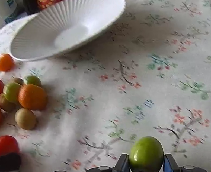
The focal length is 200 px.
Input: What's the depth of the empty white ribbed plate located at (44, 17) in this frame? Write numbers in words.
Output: Fifteen inches.
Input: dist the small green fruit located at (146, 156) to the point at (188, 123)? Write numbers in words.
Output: Three inches.
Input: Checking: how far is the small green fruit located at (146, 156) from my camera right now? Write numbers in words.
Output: Five inches.
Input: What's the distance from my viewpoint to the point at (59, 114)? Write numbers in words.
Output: Nine inches.
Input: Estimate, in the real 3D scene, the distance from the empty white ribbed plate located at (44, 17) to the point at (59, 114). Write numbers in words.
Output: Ten inches.
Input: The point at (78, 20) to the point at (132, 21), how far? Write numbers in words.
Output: Four inches.
